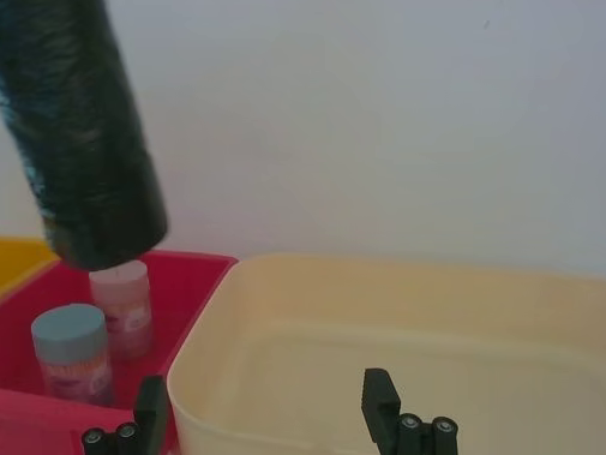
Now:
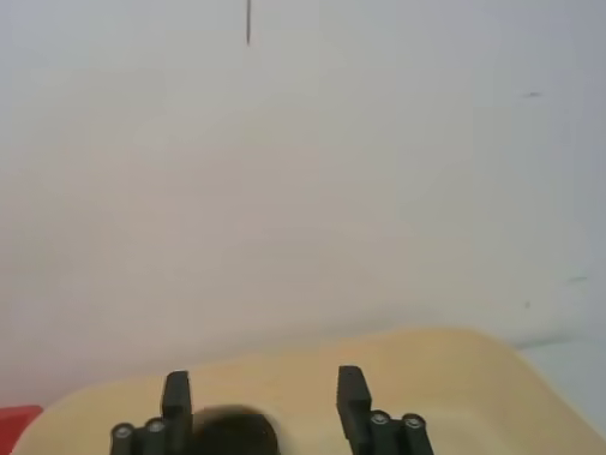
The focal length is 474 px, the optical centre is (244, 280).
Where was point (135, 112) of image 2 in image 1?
[375, 15]
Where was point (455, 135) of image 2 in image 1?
out of view
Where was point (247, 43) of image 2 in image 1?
out of view
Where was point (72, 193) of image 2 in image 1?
[297, 79]
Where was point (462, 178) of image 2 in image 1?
out of view
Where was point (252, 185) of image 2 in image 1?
[456, 102]
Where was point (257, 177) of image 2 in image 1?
[463, 95]
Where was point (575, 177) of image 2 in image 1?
out of view
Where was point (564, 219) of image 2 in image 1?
out of view
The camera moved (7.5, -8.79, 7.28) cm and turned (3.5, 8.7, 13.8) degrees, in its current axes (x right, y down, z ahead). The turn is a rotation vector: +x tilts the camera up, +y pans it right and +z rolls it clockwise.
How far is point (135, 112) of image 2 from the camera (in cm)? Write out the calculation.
In image 1: (375, 15)
Lens distortion: small
With the camera's turn undone = (375, 15) rotated by (-3.5, -8.7, -13.8) degrees = (238, 43)
Shift in x = 238 − 135 = 103 px
Pixels from centre = 238 − 244 = -6 px
Depth = (focal length × move right − pixels from centre × move ahead) / shift = (474 × 7.5 − (-6) × 7.28) / 103 = (3555 − (-43.68)) / 103 = 3598.68 / 103 = 34.9 cm
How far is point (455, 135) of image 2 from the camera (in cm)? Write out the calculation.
In image 1: out of view, so can't triangulate
Estimated depth ≈ 33.7 cm
